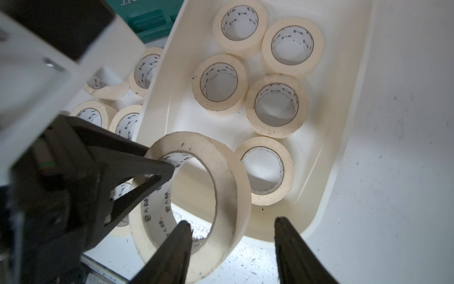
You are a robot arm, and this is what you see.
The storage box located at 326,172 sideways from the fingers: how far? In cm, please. 14.0cm to the right, roughly.
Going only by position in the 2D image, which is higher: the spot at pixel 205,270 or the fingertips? In the 2D image, the fingertips appear higher than the spot at pixel 205,270.
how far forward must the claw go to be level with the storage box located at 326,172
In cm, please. Roughly 12.5cm ahead of the tips.
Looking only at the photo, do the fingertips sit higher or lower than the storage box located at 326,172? The fingertips are lower in the photo.
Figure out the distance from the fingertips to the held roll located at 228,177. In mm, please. I estimate 35mm.
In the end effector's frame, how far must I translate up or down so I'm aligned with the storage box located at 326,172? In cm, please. Shift 5.5cm down.
